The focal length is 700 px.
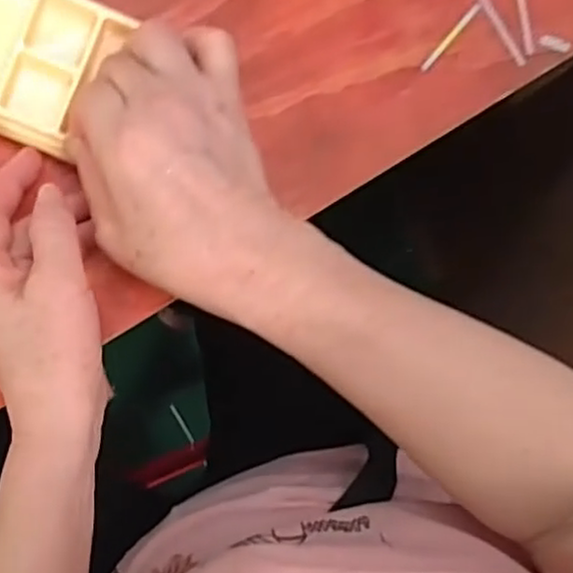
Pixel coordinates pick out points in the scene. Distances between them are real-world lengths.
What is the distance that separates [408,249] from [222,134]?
403 mm

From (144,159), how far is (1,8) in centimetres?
13.4

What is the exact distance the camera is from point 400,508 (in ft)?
1.32

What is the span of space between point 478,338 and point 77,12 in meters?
0.26

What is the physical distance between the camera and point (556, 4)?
1.472ft

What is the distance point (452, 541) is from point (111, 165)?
25.2cm

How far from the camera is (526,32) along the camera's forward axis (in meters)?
0.45

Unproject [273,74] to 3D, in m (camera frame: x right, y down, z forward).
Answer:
(-0.011, -0.112, 0.415)

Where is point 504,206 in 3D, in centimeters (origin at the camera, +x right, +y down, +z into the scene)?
(16.7, -5.8, 63.7)

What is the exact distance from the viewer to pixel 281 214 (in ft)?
1.11

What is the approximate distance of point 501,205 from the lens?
25.16 inches

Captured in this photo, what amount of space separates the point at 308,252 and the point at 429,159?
1.150 ft

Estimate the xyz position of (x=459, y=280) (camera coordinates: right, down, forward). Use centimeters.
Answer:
(14.8, 0.1, 68.8)

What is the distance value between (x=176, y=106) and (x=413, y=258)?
1.396 ft

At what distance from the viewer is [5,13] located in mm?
365

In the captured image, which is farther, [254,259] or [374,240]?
[374,240]

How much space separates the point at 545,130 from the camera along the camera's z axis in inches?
23.27

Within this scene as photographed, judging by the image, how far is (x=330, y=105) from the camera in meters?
0.42

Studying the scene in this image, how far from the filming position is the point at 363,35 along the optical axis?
0.43 metres
